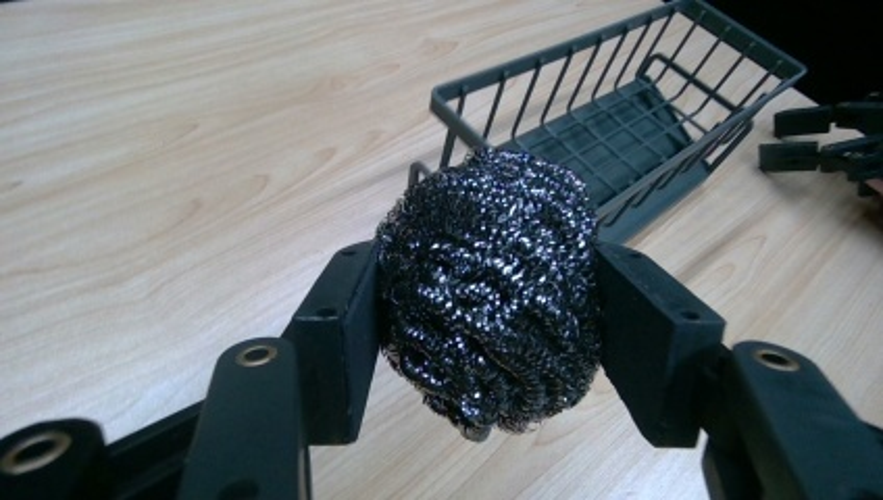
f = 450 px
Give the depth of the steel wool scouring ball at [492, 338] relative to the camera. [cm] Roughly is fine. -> 8 centimetres
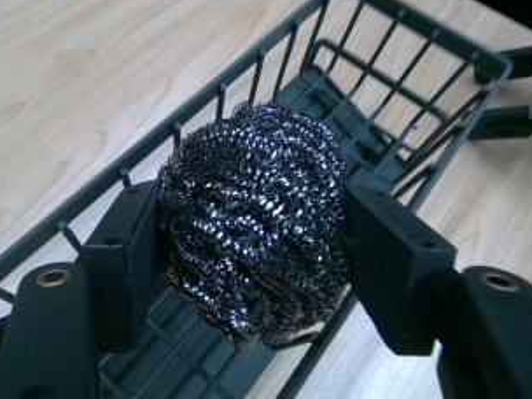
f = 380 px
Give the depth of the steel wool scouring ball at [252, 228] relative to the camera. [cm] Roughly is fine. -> 8 centimetres
